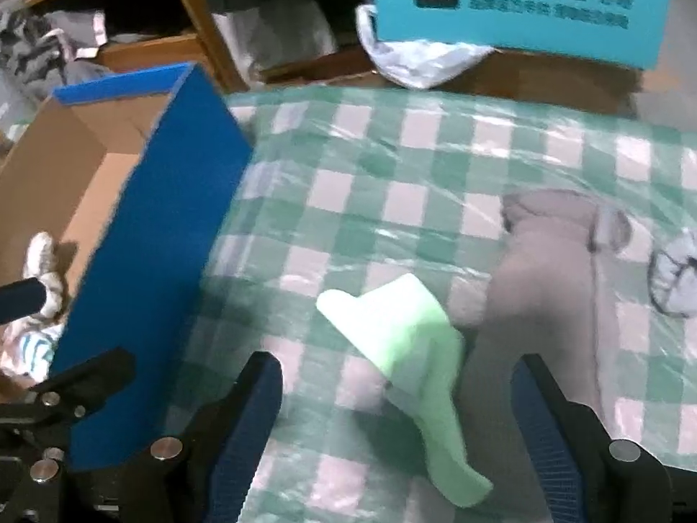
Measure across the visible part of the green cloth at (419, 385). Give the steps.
Actual span ≈ 5.5 cm
Edges: (392, 404), (463, 357)
Span in the image = √((463 - 392)² + (404 - 357)²) = 85 px
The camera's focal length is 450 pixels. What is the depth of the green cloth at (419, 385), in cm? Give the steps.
Depth = focal length × actual span / span in the image = 450 × 5.5 / 85 = 29.1 cm
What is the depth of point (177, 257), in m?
0.296
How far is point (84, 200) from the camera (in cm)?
40.4
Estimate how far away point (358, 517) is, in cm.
24.0
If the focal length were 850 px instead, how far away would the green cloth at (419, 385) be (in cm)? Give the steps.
Depth = focal length × actual span / span in the image = 850 × 5.5 / 85 = 55.0 cm
